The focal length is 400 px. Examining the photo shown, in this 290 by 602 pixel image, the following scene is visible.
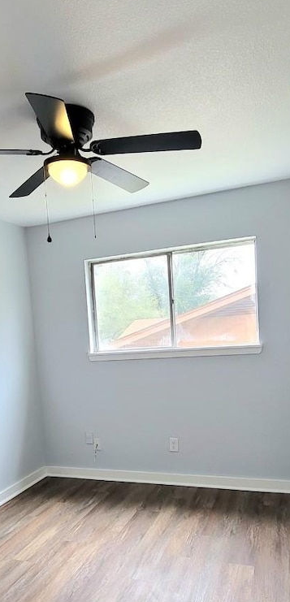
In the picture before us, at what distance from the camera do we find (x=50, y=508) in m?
2.96

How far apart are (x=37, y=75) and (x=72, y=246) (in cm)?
207

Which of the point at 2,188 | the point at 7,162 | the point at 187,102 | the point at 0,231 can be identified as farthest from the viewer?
the point at 0,231

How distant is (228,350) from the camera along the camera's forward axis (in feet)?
10.3

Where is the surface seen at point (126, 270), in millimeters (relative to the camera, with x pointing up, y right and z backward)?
(223, -160, -3660)

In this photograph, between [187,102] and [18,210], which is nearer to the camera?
[187,102]

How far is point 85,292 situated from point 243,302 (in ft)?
4.61

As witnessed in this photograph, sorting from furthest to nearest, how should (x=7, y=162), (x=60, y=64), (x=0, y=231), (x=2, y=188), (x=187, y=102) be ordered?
(x=0, y=231) → (x=2, y=188) → (x=7, y=162) → (x=187, y=102) → (x=60, y=64)

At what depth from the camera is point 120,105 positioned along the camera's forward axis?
204 centimetres

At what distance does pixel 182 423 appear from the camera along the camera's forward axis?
3.26 meters

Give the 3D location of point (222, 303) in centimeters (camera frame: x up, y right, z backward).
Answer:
(-6, 63, -329)

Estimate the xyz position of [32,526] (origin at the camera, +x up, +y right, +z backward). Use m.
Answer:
(-1.66, -0.82, -2.67)

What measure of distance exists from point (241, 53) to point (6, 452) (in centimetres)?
316

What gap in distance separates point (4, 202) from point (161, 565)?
8.96 ft

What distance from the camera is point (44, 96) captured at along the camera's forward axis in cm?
147

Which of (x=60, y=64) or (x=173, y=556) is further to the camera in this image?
(x=173, y=556)

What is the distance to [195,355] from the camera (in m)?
3.25

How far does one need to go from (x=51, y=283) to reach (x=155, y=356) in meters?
1.23

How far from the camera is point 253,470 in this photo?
301cm

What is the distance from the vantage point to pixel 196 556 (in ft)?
6.97

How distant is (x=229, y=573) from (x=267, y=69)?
7.87ft

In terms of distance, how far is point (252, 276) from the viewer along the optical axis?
10.6ft

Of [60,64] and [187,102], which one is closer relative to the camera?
[60,64]
